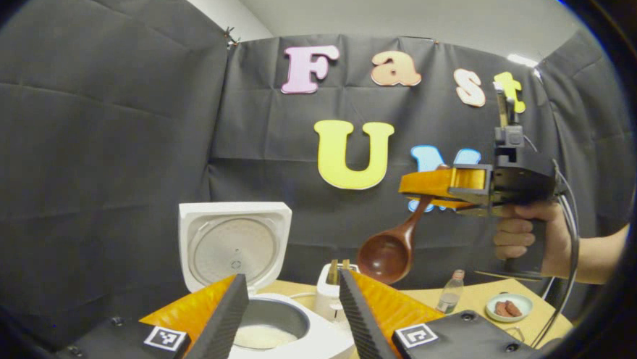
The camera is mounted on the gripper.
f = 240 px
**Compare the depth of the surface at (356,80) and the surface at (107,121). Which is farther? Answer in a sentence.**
Between the surface at (356,80) and the surface at (107,121), the more distant from the lens is the surface at (356,80).

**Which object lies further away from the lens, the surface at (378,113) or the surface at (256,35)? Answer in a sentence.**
Measured from the camera, the farther of the surface at (378,113) and the surface at (256,35) is the surface at (256,35).

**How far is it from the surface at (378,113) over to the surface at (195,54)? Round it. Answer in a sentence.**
The straight-line distance between the surface at (378,113) and the surface at (195,54) is 99cm.

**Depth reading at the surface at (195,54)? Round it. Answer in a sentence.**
From where the picture was taken, the surface at (195,54) is about 89cm away.

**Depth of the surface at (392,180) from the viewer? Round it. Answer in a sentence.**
The surface at (392,180) sits 99cm from the camera.

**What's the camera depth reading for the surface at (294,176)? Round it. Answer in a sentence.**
The estimated depth of the surface at (294,176) from the camera is 104cm.

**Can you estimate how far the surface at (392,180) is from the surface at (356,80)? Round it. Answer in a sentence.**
A straight line from the surface at (356,80) to the surface at (392,180) would be 58cm long.

